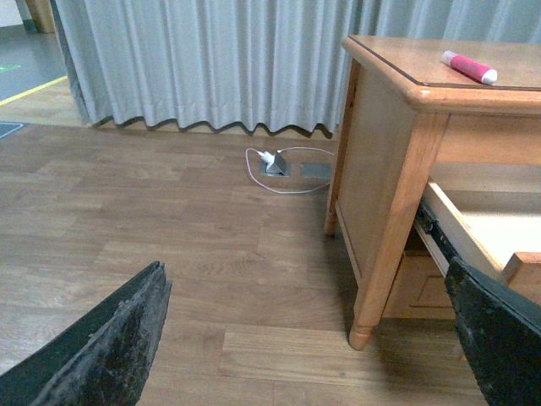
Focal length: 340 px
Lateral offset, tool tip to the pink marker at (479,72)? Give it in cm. 22.2 cm to the right
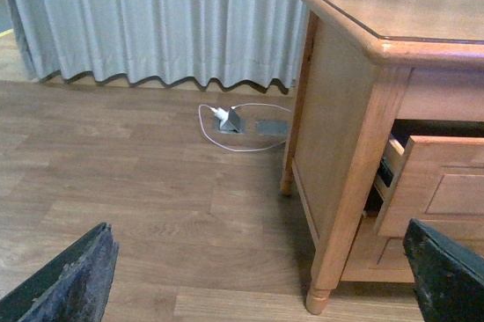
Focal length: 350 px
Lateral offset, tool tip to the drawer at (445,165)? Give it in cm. 27.3 cm to the right
